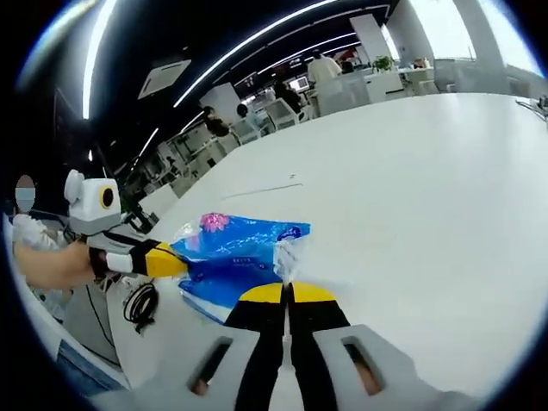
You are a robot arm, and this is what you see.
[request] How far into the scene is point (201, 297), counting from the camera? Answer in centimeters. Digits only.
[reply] 15.0
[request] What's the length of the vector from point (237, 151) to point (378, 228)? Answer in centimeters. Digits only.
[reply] 104.6
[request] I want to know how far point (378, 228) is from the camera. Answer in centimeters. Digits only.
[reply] 20.0
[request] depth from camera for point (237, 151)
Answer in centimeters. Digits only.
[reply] 110.6
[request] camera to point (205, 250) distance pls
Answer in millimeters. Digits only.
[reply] 173
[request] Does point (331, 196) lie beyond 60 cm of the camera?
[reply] no
